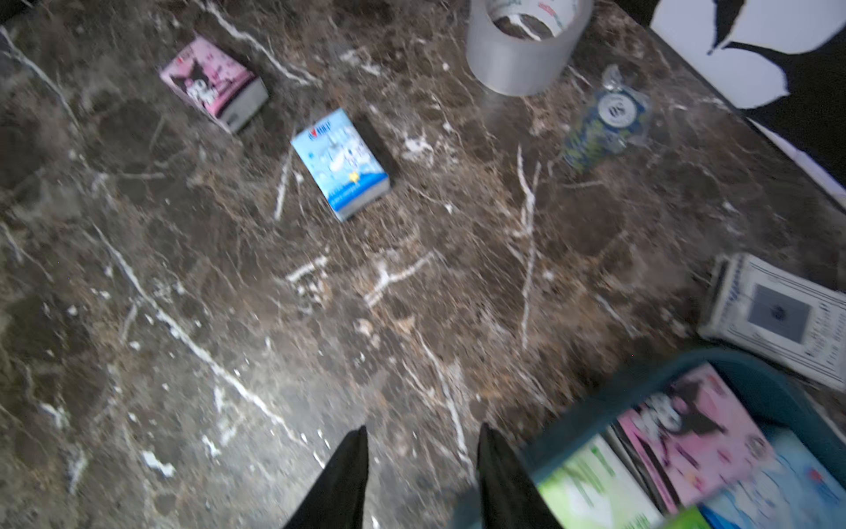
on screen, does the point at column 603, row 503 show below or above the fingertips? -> Below
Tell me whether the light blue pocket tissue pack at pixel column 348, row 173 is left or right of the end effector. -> Left
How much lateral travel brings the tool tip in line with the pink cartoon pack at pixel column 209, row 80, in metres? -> 0.189 metres left
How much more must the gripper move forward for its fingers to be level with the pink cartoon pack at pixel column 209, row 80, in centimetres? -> 24.4 centimetres
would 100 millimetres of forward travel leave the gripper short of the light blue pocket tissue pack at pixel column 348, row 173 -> Yes
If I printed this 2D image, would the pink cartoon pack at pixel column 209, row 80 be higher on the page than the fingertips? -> Yes
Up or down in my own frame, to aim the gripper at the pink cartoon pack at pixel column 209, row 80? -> Up
